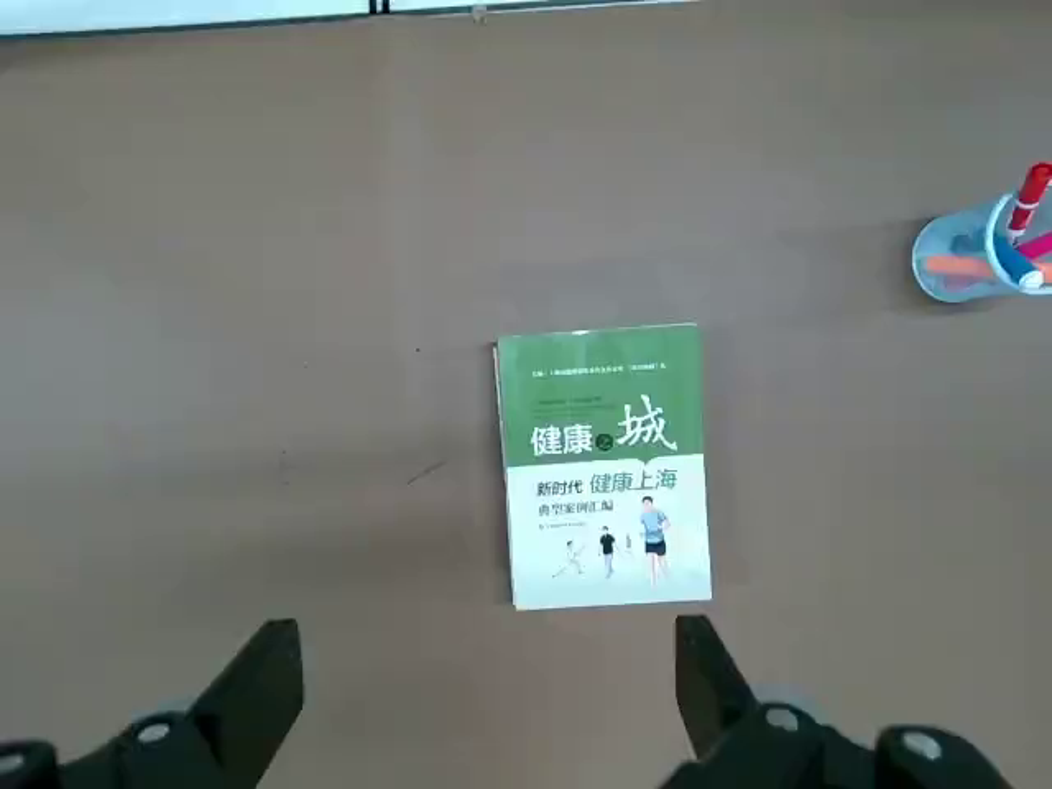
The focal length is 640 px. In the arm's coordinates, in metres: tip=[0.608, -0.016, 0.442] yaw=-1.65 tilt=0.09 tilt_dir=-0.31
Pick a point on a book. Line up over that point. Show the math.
Book: at (600, 406)
Spot straight below the gripper: (510, 450)
Error right in the image ≈ 0.077 m
Error up in the image ≈ 0.036 m
Image right, in the arm's axes = (cos(yaw), sin(yaw)) = (cos(-1.65), sin(-1.65)) = (-0.079, -0.997)
Image up, in the arm's axes = (-sin(yaw), cos(yaw)) = (0.997, -0.079)
Move = error right * image right + error up * image up = 0.077 * (-0.079, -0.997) + 0.036 * (0.997, -0.079) = (0.030, -0.080) m
Target = tip + move = (0.608, -0.016) + (0.030, -0.080) = (0.638, -0.096) m
Distance to move = sqrt(0.030^2 + (-0.080)^2) = 0.085 m
Lined up before moving (within 0.02 m)? 0.085 >= 0.02, so no
